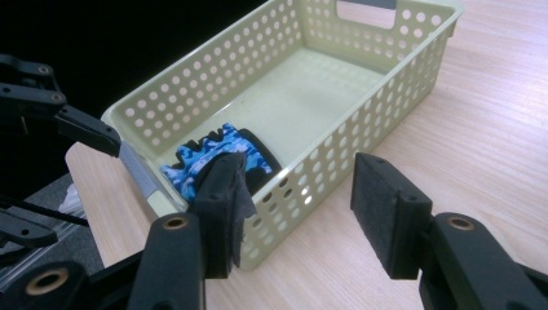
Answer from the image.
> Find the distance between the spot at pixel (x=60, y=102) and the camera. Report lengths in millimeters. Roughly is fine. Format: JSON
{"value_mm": 177}
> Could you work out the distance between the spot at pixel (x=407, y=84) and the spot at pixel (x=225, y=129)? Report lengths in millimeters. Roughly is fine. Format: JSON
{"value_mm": 183}
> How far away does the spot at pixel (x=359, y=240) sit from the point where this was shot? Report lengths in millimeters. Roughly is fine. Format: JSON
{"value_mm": 222}
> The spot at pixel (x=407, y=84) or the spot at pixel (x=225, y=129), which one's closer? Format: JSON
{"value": "spot at pixel (x=407, y=84)"}
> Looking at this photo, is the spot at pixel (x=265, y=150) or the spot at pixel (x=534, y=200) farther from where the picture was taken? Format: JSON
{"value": "spot at pixel (x=265, y=150)"}
